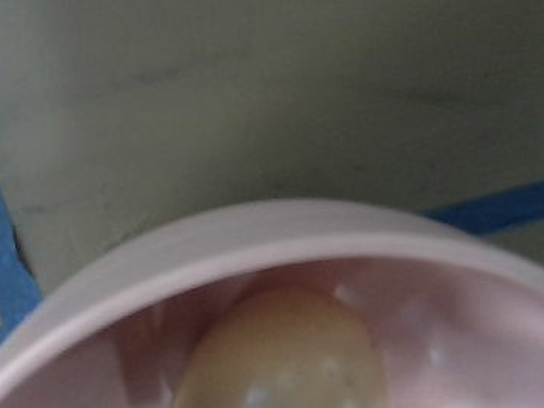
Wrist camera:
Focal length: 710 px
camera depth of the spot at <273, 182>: 0.15m.
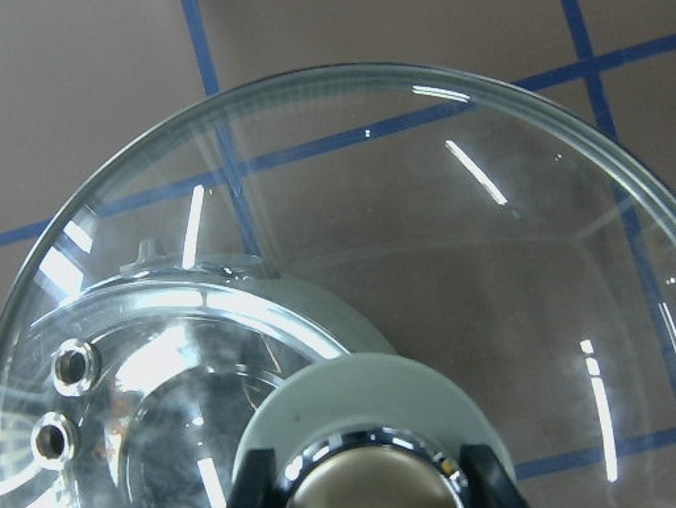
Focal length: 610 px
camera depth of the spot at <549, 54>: 0.40m.
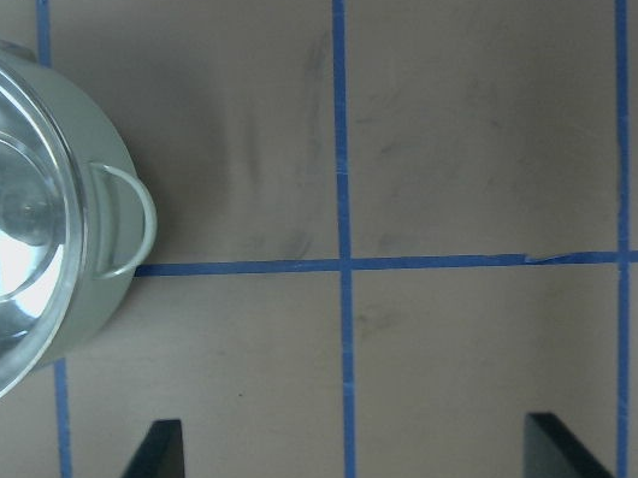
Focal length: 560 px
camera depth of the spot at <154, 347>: 0.47m.
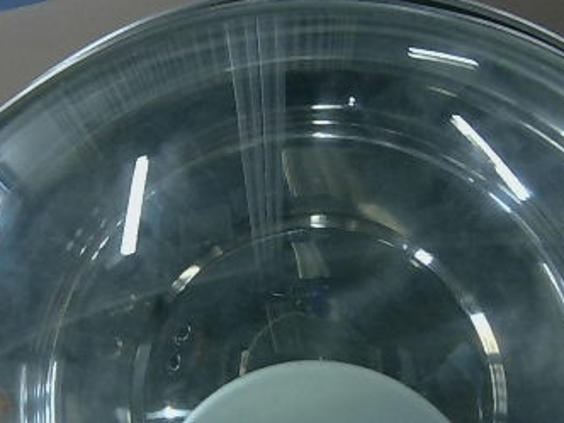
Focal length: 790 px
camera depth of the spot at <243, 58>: 0.21m.
